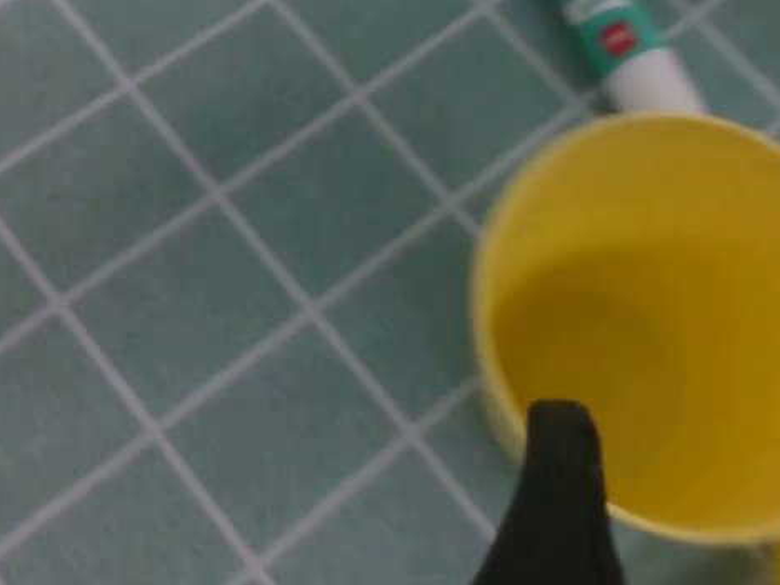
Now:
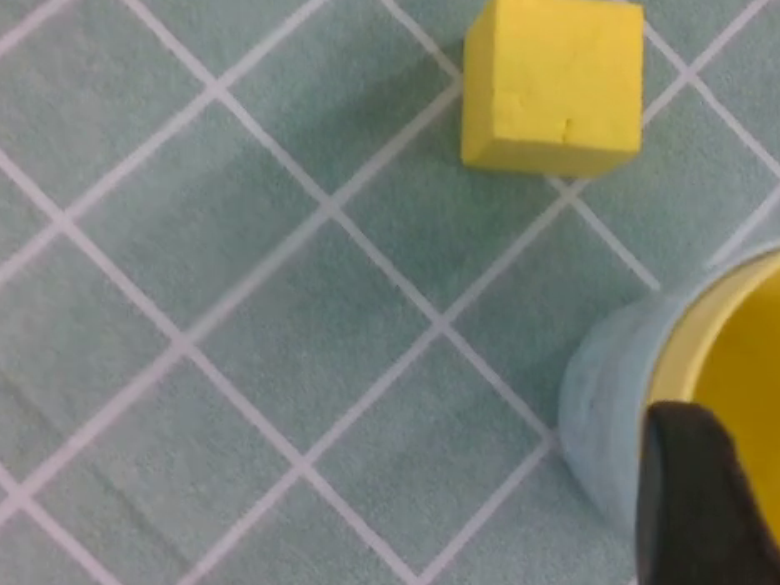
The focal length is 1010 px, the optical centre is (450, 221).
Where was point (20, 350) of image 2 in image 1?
out of view
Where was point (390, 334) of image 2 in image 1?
out of view
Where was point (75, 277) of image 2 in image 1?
out of view
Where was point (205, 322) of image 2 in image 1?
out of view
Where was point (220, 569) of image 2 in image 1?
out of view
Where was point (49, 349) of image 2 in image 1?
out of view
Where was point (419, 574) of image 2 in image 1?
out of view
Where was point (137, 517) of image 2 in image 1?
out of view
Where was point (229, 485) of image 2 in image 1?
out of view
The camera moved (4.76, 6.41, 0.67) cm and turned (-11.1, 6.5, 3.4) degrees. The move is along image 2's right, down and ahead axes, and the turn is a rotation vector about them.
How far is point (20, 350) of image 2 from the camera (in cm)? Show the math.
Match in image 1: out of view, so can't triangulate
Estimated depth ≈ 24.6 cm
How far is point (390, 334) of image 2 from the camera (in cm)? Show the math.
Match in image 1: out of view, so can't triangulate
Estimated depth ≈ 26.2 cm
